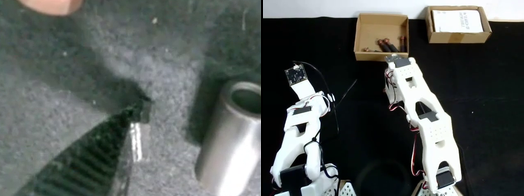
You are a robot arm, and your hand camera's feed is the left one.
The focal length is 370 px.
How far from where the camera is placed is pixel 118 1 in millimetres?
113

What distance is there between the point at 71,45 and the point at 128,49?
19 millimetres

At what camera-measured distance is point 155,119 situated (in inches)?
5.63

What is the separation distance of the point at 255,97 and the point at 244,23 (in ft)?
0.09

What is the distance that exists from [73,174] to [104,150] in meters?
0.01

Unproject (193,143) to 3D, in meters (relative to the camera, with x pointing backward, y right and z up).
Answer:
(-0.149, 0.025, -0.018)

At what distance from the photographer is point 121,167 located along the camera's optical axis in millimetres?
109

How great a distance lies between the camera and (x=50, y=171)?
0.10 metres

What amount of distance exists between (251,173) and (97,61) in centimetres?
6.8

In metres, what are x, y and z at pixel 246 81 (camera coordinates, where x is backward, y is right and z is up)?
(-0.123, 0.039, 0.005)

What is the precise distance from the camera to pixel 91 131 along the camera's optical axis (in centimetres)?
11.4

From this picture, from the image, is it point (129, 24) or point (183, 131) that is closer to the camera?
point (129, 24)

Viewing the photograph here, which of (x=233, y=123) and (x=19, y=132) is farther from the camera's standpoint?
(x=19, y=132)

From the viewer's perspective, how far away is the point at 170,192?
0.17 meters

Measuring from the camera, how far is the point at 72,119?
15.0 centimetres

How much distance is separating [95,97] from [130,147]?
0.03 m

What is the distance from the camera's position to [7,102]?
0.488 ft

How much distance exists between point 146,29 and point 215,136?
0.144 ft

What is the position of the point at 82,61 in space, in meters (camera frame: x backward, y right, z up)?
(-0.130, -0.016, 0.013)

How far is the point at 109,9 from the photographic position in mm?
115

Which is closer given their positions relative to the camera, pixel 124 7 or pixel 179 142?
pixel 124 7
